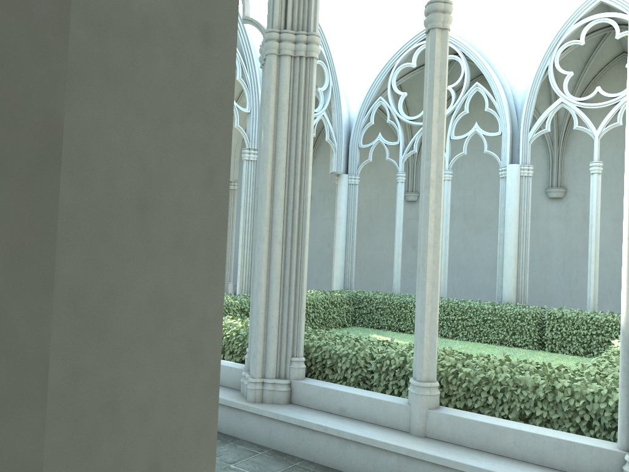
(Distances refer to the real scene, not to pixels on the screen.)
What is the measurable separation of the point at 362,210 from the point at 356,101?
497 cm

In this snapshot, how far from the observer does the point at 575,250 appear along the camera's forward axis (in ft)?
51.1

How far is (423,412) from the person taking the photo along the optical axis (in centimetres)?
453

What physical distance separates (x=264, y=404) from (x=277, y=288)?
1.12 metres

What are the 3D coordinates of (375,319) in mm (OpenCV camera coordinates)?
(1475, 2044, 13279)

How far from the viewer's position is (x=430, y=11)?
15.4ft

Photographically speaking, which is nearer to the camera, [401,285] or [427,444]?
[427,444]

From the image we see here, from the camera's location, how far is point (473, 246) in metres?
17.3

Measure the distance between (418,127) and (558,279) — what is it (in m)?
6.52

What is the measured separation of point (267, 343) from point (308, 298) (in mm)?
6556

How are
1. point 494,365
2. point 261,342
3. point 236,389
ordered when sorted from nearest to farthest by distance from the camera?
point 494,365, point 261,342, point 236,389

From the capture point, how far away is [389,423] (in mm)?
4732

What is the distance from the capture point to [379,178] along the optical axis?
19.4 meters

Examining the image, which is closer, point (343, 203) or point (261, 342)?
point (261, 342)

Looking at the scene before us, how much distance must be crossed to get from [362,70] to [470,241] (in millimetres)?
6412

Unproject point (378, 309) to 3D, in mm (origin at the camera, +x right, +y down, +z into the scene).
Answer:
(1566, 1809, 13421)

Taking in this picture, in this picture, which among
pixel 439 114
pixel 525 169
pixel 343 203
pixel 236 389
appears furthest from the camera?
pixel 343 203

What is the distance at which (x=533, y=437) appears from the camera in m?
4.04

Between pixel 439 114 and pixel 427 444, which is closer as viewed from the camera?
pixel 427 444

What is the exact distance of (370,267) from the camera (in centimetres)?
1946

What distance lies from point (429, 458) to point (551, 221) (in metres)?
13.5

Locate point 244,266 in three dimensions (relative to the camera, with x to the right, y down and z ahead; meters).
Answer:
(-1.51, 0.66, 11.82)

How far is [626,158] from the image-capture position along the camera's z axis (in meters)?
3.83
